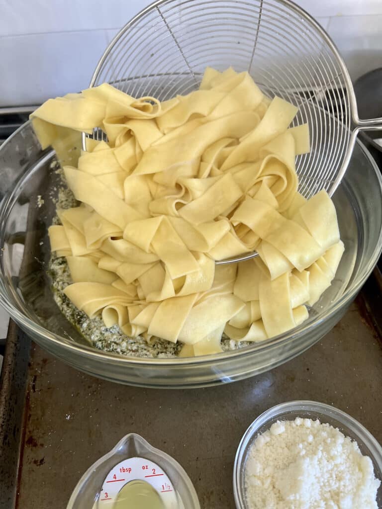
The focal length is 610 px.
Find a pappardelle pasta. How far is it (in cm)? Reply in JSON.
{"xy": [189, 212], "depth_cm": 41.7}
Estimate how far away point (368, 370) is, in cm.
40.3
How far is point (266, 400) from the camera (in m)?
0.391
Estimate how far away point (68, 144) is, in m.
0.470
